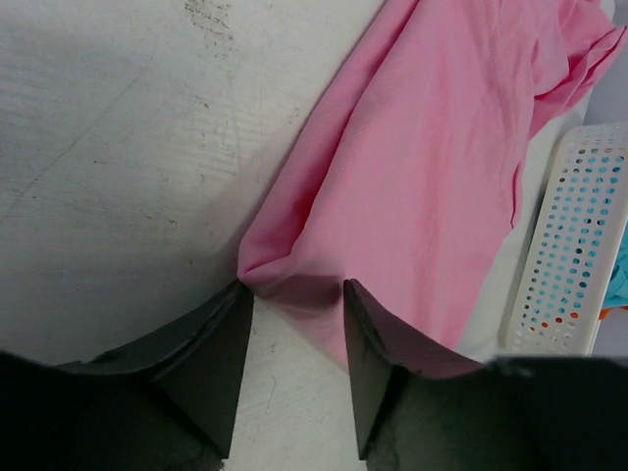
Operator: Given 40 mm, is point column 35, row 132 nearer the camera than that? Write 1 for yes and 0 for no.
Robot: 0
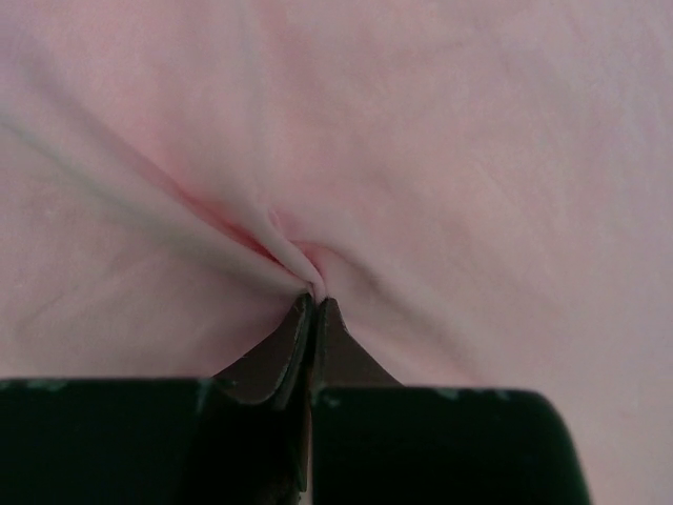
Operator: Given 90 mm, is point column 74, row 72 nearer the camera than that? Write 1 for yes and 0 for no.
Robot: 0
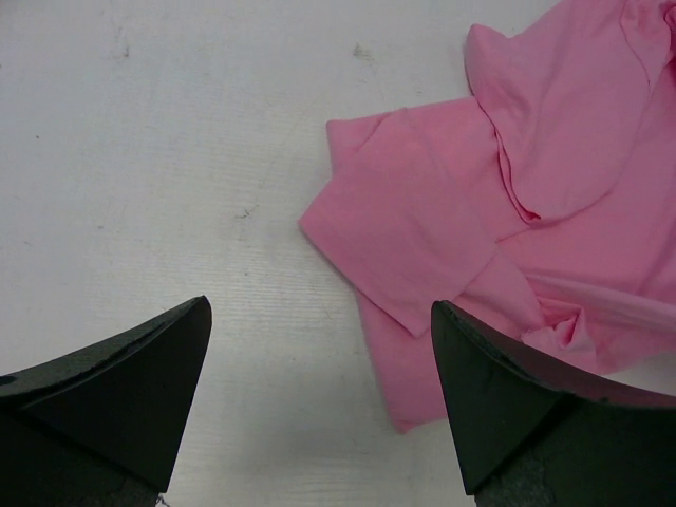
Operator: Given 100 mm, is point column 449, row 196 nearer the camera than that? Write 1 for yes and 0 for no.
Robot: 0
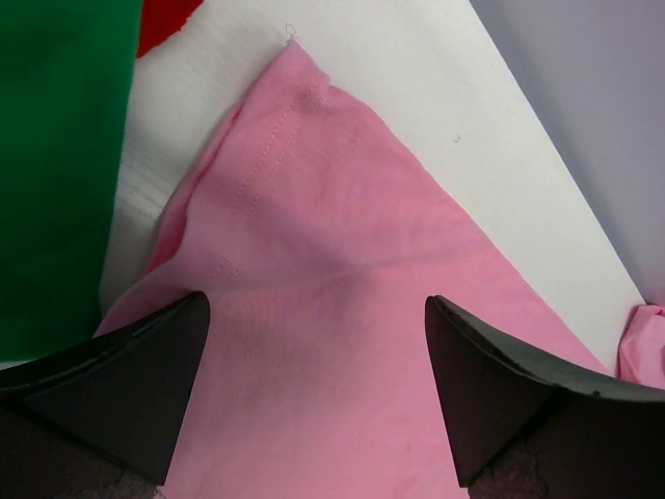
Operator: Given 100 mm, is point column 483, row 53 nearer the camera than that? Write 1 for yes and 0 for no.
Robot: 0
